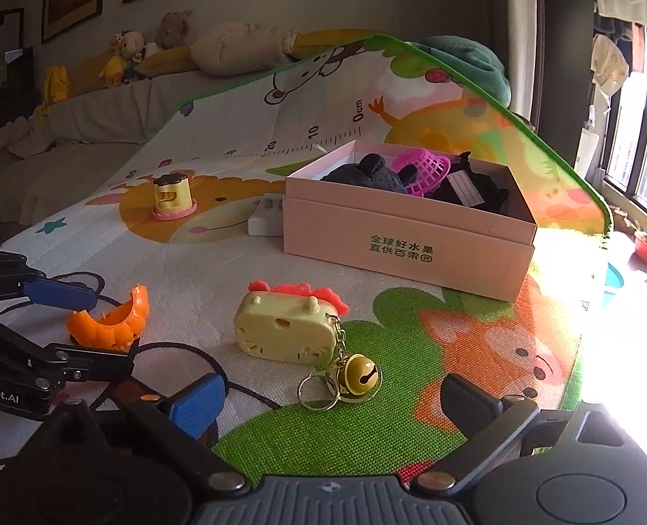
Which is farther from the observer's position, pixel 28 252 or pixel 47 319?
pixel 28 252

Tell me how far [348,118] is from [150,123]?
3.811ft

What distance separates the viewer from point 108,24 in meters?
1.39

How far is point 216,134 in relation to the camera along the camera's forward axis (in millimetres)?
812

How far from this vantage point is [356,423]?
164 mm

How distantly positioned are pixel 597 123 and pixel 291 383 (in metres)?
3.77

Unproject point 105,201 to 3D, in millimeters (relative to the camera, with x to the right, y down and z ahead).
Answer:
(-300, -90, 420)

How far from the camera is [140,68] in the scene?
1315 mm

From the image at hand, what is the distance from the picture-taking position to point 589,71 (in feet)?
2.59

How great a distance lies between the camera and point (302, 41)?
1.08m

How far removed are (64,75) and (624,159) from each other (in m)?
4.40

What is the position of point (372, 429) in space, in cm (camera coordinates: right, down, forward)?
(2.4, 8.2, 16.1)

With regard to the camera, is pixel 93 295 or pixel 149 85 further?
pixel 149 85

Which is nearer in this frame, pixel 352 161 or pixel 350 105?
pixel 352 161

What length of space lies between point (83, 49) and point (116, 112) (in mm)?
721

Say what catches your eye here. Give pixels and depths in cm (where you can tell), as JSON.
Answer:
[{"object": "bell keyring", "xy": [357, 377]}, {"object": "pink box", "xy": [402, 241], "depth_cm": 26.5}, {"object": "yellow toy", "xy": [286, 325], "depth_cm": 18.3}, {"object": "pink basket", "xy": [424, 169]}]

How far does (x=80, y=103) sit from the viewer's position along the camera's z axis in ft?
4.72

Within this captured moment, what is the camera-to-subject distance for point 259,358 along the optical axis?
20.2cm
